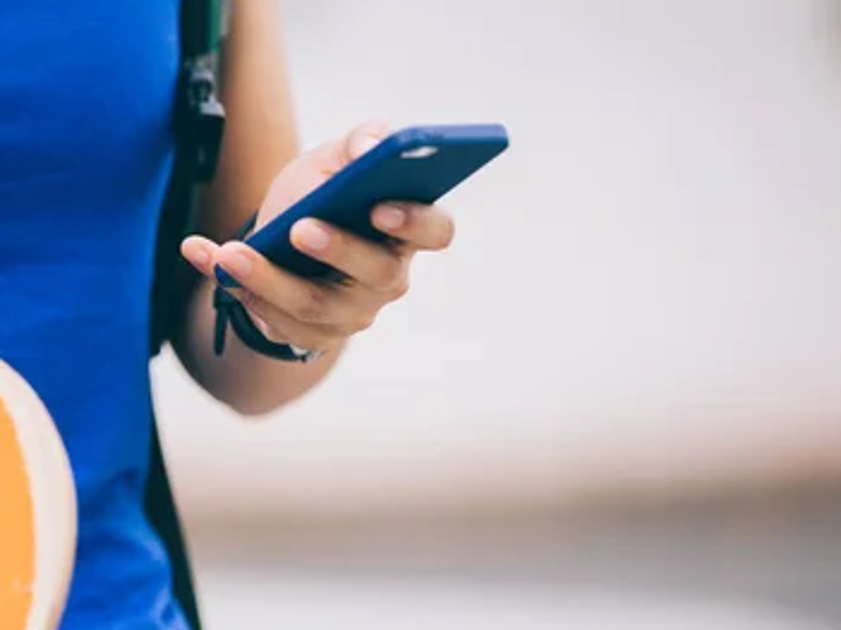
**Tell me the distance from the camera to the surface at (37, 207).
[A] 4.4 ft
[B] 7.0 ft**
[A]

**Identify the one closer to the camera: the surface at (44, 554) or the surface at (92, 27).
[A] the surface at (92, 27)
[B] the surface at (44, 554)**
[B]

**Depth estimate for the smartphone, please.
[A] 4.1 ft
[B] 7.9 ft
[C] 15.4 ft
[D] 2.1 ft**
[A]

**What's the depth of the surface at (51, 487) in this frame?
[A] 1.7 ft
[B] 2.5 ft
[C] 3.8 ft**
[C]

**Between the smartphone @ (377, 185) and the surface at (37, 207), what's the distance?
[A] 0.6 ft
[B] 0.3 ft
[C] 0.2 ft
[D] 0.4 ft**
[A]

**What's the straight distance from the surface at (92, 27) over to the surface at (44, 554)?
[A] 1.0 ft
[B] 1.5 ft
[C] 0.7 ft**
[A]

